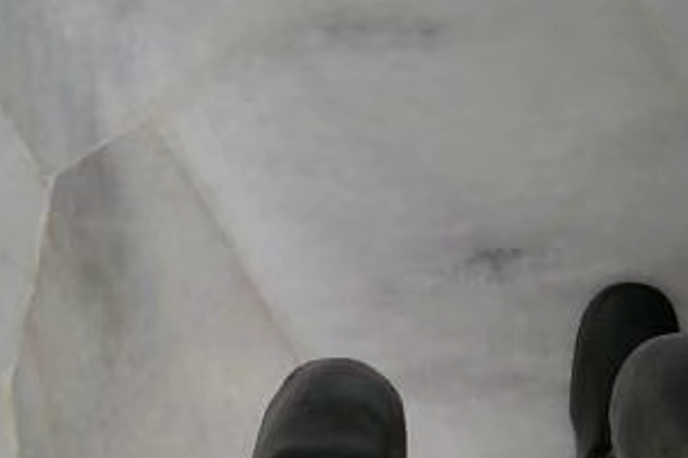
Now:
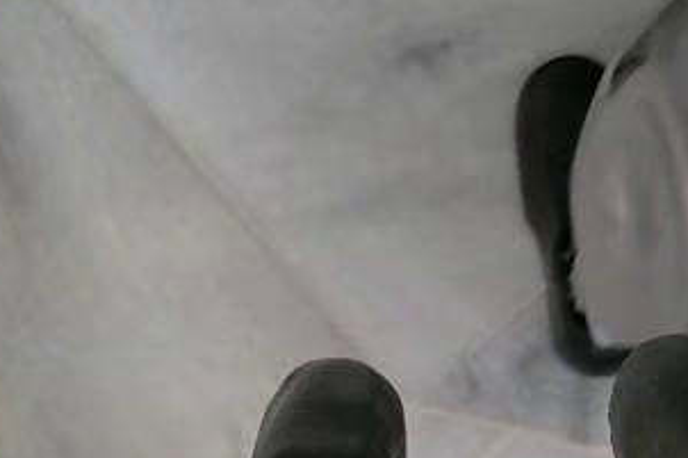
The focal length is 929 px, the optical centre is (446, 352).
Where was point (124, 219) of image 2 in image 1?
[203, 357]
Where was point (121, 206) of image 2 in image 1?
[204, 344]
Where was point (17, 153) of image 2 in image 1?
[120, 284]
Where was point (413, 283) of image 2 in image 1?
[452, 456]
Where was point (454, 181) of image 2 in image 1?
[504, 372]
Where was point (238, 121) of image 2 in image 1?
[319, 289]
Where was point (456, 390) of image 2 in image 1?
out of view
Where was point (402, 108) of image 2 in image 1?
[467, 301]
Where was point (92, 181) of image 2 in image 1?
[182, 319]
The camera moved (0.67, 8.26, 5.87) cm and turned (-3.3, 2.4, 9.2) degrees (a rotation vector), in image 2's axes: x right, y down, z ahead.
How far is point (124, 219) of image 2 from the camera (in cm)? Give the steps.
Same point in image 1: (203, 357)
Lens distortion: small
Without the rotation = (203, 357) rotated by (3.3, -2.4, -9.2) degrees = (161, 346)
Parallax in y = 346 − 219 = 127 px
Pixels from centre = 346 − 352 = -6 px
Depth = (focal length × move down − pixels from centre × move ahead) / parallax = (929 × 8.26 − (-6) × 5.87) / 127 = (7673.54 − (-35.22)) / 127 = 7708.76 / 127 = 60.7 cm
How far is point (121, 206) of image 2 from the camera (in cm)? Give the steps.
Same point in image 1: (204, 344)
Lens distortion: small
Without the rotation = (204, 344) rotated by (3.3, -2.4, -9.2) degrees = (159, 333)
Parallax in y = 333 − 206 = 127 px
Pixels from centre = 333 − 352 = -19 px
Depth = (focal length × move down − pixels from centre × move ahead) / parallax = (929 × 8.26 − (-19) × 5.87) / 127 = (7673.54 − (-111.53)) / 127 = 7785.07 / 127 = 61.3 cm
